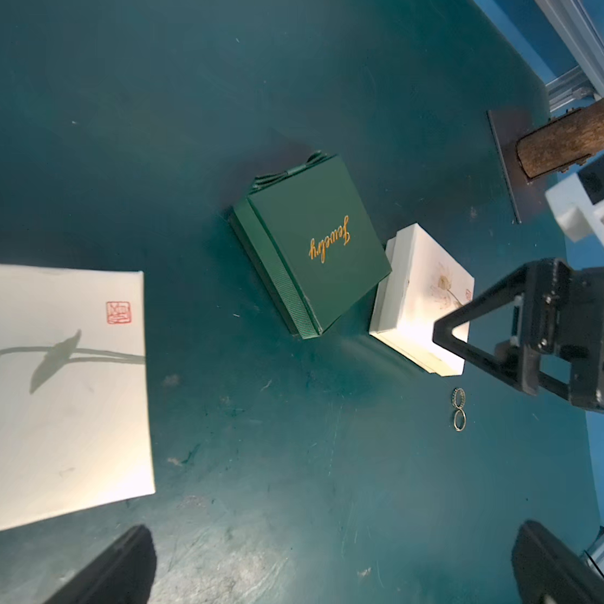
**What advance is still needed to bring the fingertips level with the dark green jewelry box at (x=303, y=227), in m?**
0.150m more.

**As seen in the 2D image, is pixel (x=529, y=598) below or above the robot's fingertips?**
Pixel (x=529, y=598) appears below the robot's fingertips in the 2D image.

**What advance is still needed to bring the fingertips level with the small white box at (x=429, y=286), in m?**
0.200m more.

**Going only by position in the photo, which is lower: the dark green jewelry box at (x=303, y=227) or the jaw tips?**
The jaw tips are lower in the photo.

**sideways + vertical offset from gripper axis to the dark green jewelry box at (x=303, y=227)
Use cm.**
Move the gripper 1.9cm left and 3.5cm up.

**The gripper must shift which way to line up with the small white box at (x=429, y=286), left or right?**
Right!

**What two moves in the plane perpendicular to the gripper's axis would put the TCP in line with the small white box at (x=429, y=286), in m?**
The gripper should go 0.074m right and 0.021m down.

